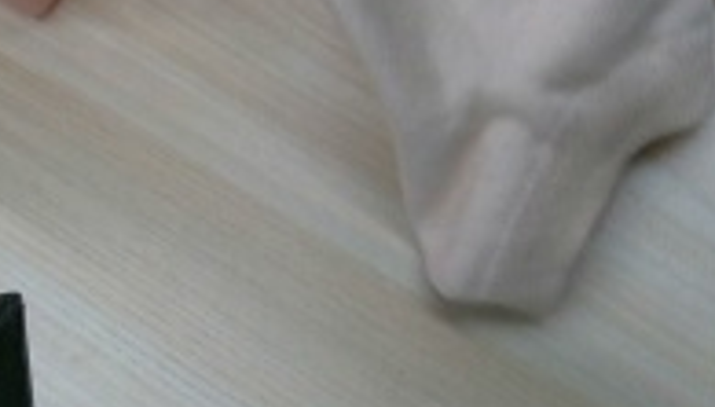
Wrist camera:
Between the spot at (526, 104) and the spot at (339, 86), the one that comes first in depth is the spot at (526, 104).
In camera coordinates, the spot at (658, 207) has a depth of 179 mm.
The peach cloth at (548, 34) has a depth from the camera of 164 mm.
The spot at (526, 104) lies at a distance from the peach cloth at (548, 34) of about 14 mm.
